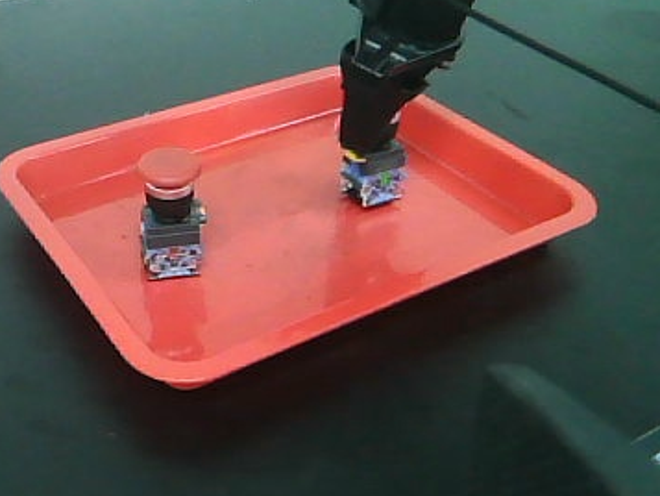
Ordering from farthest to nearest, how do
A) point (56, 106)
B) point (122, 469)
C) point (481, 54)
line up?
1. point (481, 54)
2. point (56, 106)
3. point (122, 469)

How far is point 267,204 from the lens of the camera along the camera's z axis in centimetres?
63.0

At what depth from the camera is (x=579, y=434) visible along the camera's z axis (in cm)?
10.3

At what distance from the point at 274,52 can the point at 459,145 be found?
0.801 feet

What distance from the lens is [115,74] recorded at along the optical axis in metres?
0.789

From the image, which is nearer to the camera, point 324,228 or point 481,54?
point 324,228

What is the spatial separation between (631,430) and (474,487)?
0.400 meters

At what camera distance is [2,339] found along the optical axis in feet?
1.650

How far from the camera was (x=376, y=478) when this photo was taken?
0.450 metres

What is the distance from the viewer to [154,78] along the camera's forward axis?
2.580 ft

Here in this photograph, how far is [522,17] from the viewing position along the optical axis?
0.943 metres

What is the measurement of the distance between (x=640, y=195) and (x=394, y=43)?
24.0 centimetres

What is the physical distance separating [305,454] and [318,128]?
0.332 meters

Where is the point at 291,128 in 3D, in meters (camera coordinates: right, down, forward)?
(-0.030, -0.095, 0.723)

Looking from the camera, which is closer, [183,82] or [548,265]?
[548,265]

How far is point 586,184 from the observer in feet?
2.250

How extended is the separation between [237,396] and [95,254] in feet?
0.500

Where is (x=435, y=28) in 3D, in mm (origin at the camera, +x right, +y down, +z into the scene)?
(60, -127, 536)

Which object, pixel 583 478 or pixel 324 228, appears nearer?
pixel 583 478

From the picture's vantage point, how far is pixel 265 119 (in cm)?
71.3

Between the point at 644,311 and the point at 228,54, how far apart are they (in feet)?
1.436

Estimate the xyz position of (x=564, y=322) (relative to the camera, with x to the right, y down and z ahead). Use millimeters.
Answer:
(134, 43, 557)

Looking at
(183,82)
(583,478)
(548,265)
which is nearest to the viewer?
(583,478)
